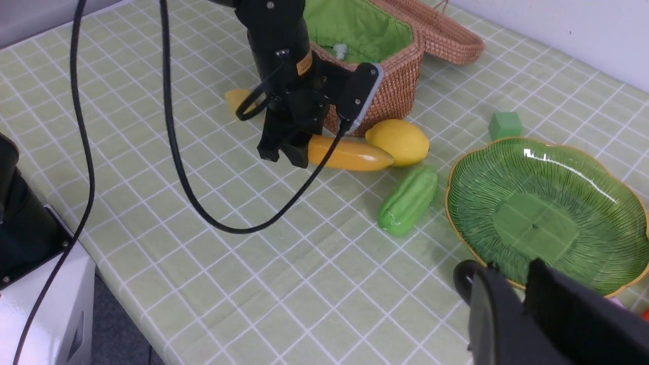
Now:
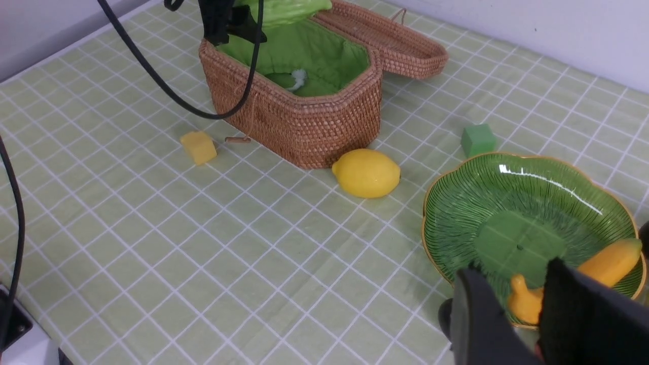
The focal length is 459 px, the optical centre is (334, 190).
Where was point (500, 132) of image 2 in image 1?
[527, 123]
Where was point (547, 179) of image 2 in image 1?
[568, 167]
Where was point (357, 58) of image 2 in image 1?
[400, 35]
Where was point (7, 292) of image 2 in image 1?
[52, 209]
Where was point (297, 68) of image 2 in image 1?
[339, 42]
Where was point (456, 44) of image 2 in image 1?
[492, 39]
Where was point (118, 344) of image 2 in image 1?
[153, 267]
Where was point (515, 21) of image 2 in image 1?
[551, 22]
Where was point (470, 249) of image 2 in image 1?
[488, 223]
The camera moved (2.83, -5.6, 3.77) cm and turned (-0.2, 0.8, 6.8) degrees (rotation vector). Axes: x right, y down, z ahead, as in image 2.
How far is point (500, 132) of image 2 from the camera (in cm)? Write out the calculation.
In image 1: (527, 123)
Lens distortion: small
Corrected for the turn = (527, 123) rotated by (0.2, -0.8, -6.8) degrees = (510, 100)
Parallax in y = 100 - 132 = -32 px
Pixels from centre = 100 - 190 = -90 px
Depth = (focal length × move down - pixels from centre × move ahead) / parallax = (459 × (-5.6) - (-90) × 3.77) / (-32) = (-2570.4 - (-339.3)) / (-32) = -2231.1 / (-32) = 69.7 cm
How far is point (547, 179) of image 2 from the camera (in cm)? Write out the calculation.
In image 1: (568, 167)
Lens distortion: small
Corrected for the turn = (568, 167) rotated by (0.2, -0.8, -6.8) degrees = (556, 139)
Parallax in y = 139 - 179 = -40 px
Pixels from centre = 139 - 190 = -51 px
Depth = (focal length × move down - pixels from centre × move ahead) / parallax = (459 × (-5.6) - (-51) × 3.77) / (-40) = (-2570.4 - (-192.27)) / (-40) = -2378.13 / (-40) = 59.5 cm
